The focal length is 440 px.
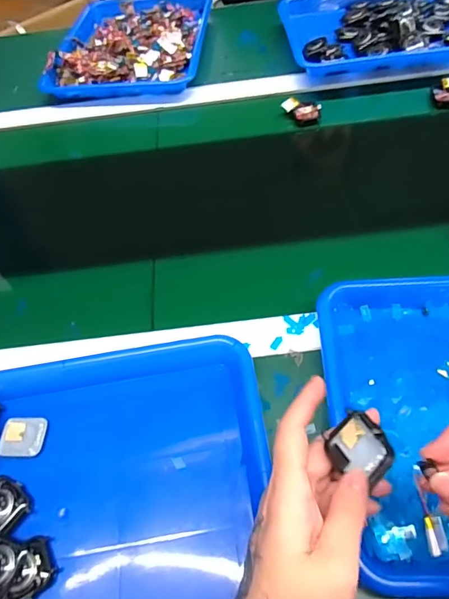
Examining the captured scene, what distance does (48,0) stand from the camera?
5.178 ft

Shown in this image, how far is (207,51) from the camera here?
768 millimetres

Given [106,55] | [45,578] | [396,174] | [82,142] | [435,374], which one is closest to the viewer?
[45,578]

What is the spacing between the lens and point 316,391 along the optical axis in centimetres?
28.0

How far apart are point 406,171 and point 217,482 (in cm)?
154.4

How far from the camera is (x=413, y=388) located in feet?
1.226

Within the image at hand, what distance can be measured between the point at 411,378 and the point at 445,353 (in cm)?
4.2

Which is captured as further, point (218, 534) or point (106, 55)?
point (106, 55)

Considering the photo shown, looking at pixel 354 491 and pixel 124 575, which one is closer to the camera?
pixel 354 491

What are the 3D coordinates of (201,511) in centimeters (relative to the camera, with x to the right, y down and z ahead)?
(-1.8, 16.7, 34.5)

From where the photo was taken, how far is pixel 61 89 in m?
0.688

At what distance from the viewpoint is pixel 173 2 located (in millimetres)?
809

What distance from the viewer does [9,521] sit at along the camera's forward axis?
0.340m

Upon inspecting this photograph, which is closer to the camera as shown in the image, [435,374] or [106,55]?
[435,374]

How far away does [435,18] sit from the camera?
0.666 m

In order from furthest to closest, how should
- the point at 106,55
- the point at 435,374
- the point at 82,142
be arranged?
the point at 106,55
the point at 82,142
the point at 435,374

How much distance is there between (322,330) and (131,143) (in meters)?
0.410

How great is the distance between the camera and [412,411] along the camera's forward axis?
36.3 cm

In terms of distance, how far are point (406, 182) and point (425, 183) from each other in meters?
0.069

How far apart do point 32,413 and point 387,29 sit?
2.282 feet

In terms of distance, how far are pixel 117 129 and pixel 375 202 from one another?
4.287 ft

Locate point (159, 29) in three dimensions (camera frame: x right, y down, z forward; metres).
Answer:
(-0.106, -0.441, 0.725)

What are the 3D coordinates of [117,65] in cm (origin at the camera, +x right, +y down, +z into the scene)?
(-16.6, -36.1, 68.6)
